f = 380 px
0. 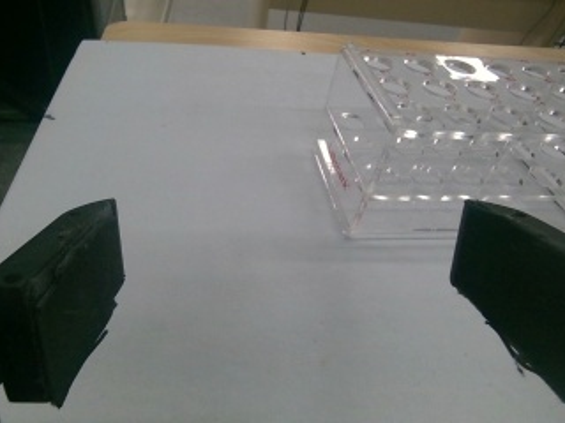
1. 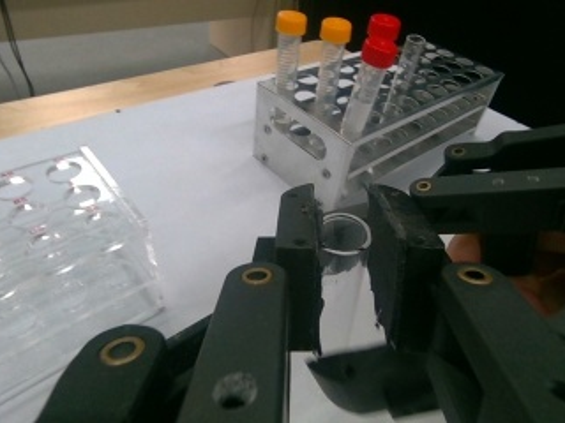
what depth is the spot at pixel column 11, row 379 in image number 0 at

Estimated at 5.9 cm.

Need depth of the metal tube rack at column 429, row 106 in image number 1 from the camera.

Somewhere near 30.8 cm.

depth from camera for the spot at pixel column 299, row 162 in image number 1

Looks like 30.8 cm.

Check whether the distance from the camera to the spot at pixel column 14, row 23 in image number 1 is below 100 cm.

No.

